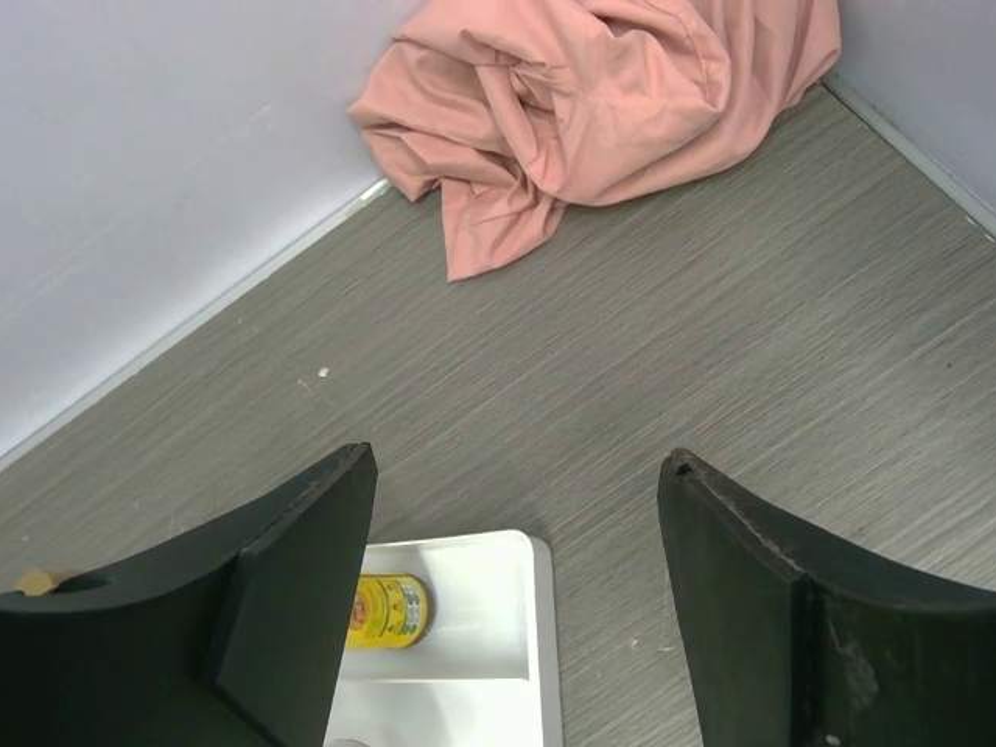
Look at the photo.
What's the camera depth reading for the white tray @ (x=461, y=691) (centimetres)? Digits only. 39.0
left or right of the gripper, the white tray @ (x=461, y=691)? left
Sideways, where's the pink cloth @ (x=539, y=105) compared to the fingertips (centimetres)? Digits only. Positive means right. +1.4
